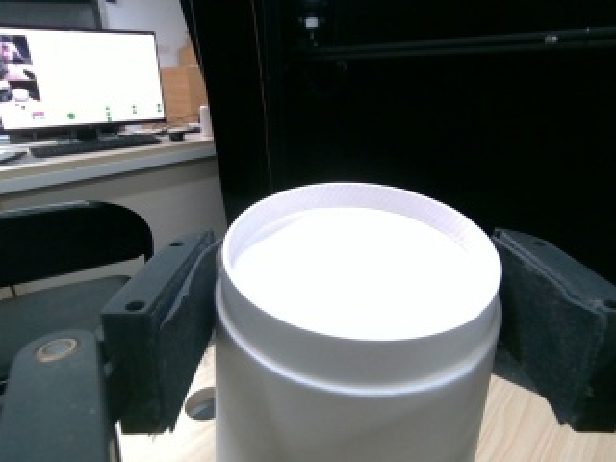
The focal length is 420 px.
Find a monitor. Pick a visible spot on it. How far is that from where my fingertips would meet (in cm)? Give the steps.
Where the fingertips would meet: pixel (347, 258), depth ≈ 11.4 cm
Monitor: pixel (70, 79), depth ≈ 154.3 cm
Ahead = object depth − fingertip depth = 154.3 − 11.4 = 142.9 cm
Right of the fingertips ≈ -91.0 cm
Down from the fingertips ≈ -57.1 cm
Straight-line distance = √(ahead² + right² + down²) = √(142.9² + (-91.0)² + (-57.1)²) = 178.8 cm
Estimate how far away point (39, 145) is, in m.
1.55
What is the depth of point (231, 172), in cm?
146.2
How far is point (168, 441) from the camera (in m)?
0.41
